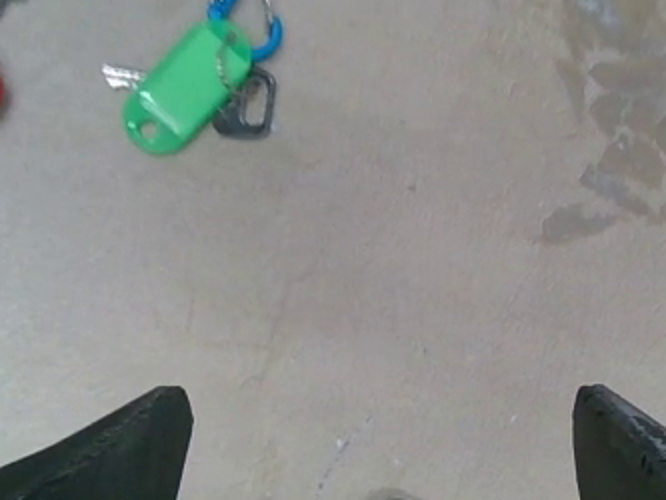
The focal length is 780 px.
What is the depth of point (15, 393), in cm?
22.6
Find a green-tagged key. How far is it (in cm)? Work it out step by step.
Position in the image: (175, 101)
Edges: (123, 116), (251, 59)
Size in the image = √((251 - 123)² + (116 - 59)²) = 140 px
Physical size ≈ 4.4 cm
Depth = focal length · physical size / size in the image = 780 · 4.4 / 140 = 24.5 cm
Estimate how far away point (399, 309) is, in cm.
26.9
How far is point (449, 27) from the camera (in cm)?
28.3
